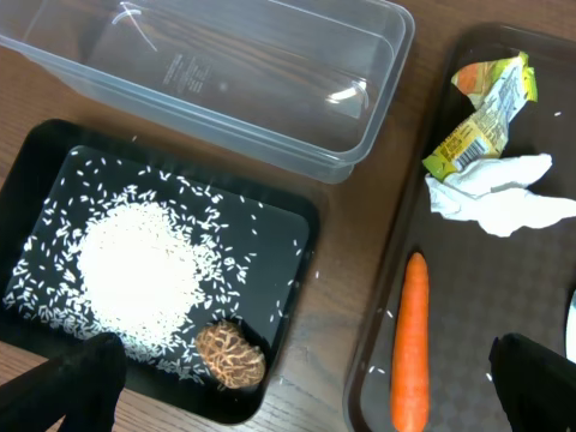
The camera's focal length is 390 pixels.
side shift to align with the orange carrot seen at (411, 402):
right: 0.077 m
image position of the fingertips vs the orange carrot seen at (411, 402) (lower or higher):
higher
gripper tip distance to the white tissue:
0.277 m
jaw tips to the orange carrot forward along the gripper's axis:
0.135 m
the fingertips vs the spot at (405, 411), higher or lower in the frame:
higher
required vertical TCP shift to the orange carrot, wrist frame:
down: 0.189 m
